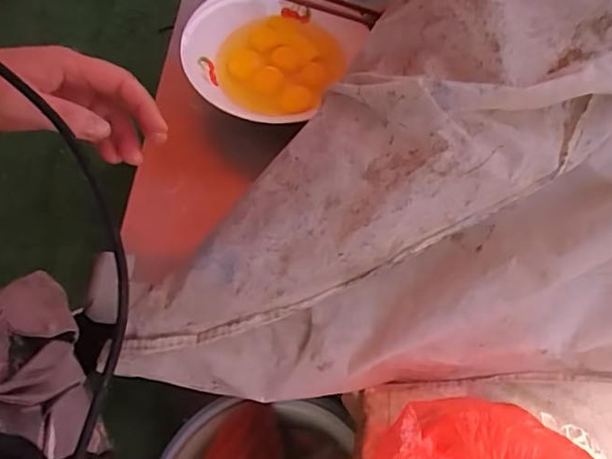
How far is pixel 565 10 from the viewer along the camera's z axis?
38.2cm

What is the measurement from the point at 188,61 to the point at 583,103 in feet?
1.238

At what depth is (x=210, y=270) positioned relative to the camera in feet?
1.498

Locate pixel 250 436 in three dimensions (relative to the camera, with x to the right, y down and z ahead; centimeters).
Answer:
(-7.1, 27.4, 74.0)

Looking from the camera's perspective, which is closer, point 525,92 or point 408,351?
point 525,92

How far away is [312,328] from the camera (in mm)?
483

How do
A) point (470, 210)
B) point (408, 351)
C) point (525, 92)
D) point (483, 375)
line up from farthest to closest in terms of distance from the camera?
point (483, 375), point (408, 351), point (470, 210), point (525, 92)

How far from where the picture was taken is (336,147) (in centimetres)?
43.0

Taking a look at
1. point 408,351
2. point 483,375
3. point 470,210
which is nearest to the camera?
point 470,210

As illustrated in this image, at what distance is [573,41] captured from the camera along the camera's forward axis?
15.35 inches

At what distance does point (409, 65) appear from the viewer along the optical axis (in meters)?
0.414

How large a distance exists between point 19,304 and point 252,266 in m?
0.168

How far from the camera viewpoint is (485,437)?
1.301 feet

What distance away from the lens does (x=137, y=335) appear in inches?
18.71

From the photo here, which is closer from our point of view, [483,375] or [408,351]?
[408,351]

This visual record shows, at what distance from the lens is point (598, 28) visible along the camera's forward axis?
1.271 feet

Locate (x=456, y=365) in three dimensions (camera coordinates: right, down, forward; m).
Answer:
(0.142, 0.126, 0.496)

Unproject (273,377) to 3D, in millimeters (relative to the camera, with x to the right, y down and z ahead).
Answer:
(-28, 133, 500)

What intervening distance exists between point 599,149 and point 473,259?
0.140 m

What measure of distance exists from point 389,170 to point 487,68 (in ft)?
0.356

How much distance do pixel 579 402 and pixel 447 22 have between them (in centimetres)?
42.4

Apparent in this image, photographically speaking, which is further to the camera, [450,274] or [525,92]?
[450,274]

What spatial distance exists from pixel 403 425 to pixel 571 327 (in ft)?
0.616
